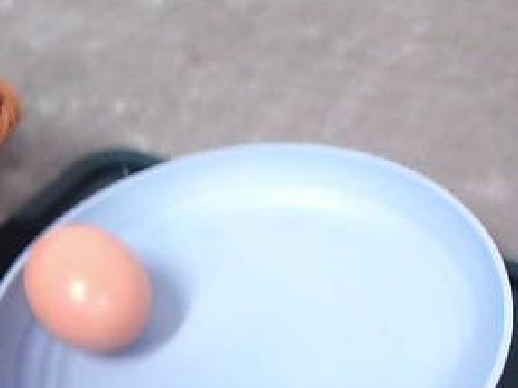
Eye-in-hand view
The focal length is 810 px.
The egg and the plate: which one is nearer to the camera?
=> The egg
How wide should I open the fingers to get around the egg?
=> ~4.9 cm
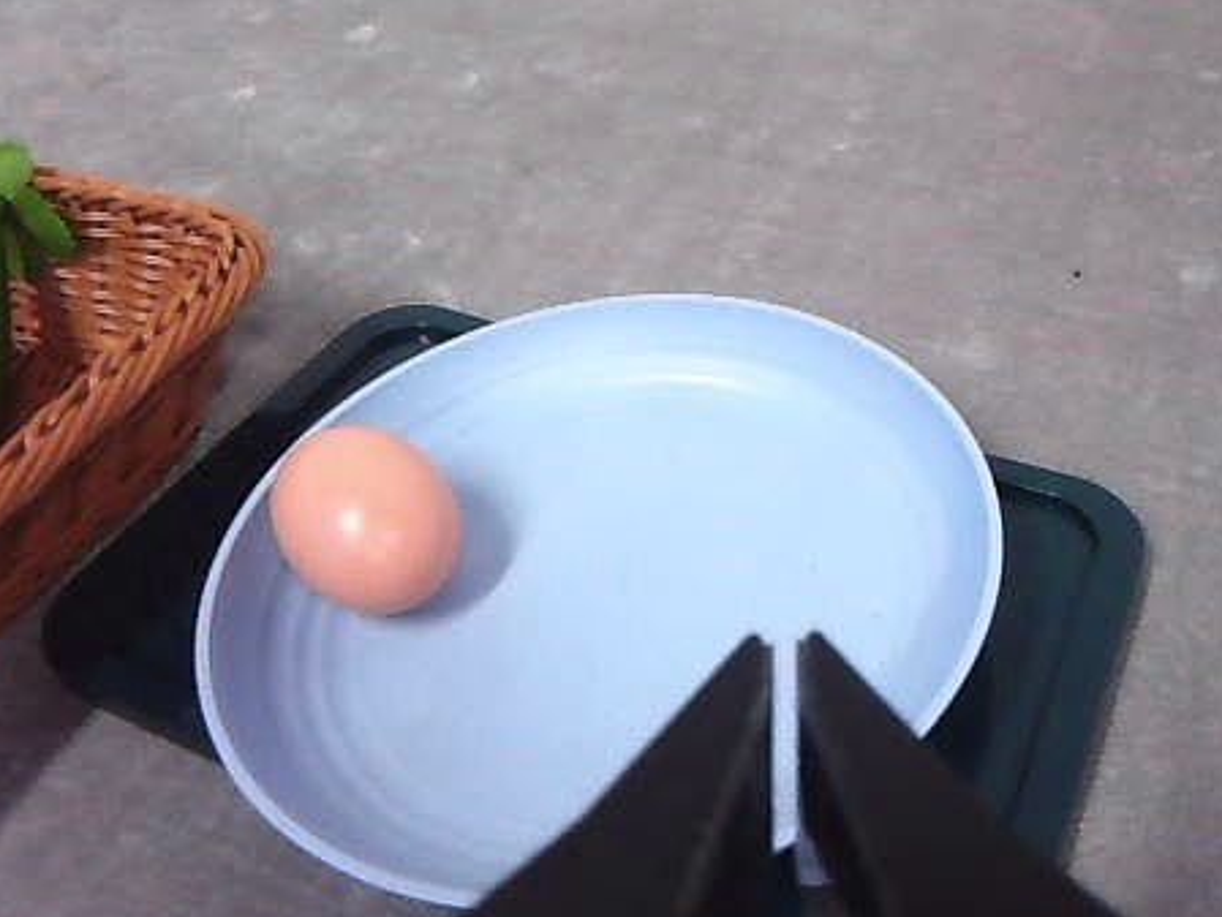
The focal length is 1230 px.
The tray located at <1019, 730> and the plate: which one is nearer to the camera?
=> The tray
